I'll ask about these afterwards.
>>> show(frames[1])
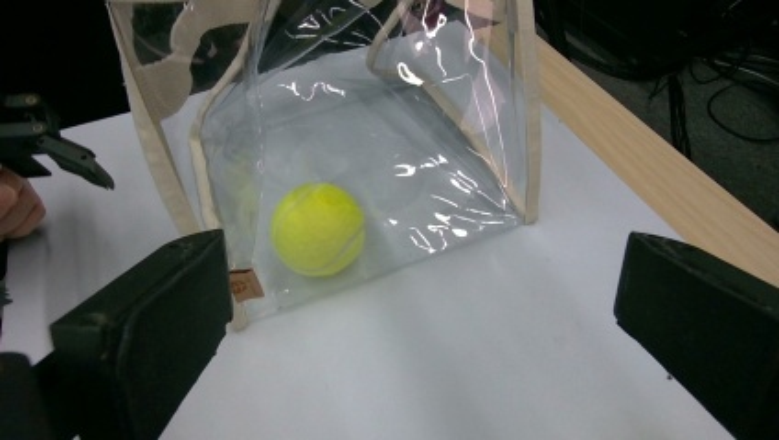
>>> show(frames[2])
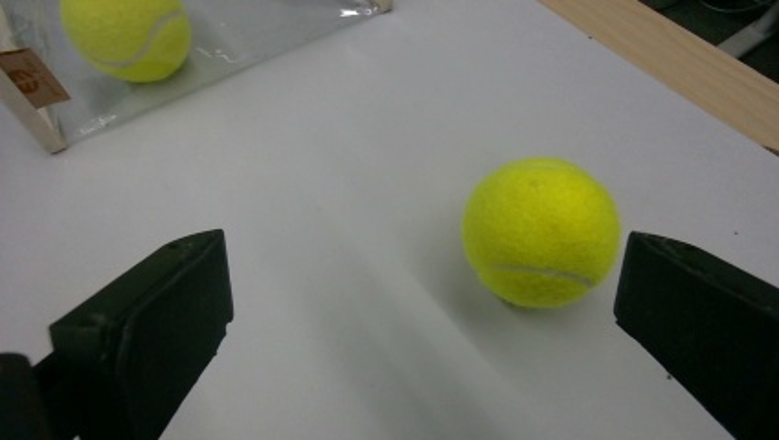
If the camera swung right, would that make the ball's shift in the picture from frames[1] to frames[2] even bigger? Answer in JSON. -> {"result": "no"}
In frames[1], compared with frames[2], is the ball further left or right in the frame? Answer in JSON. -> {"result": "left"}
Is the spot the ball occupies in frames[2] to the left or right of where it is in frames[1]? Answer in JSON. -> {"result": "right"}
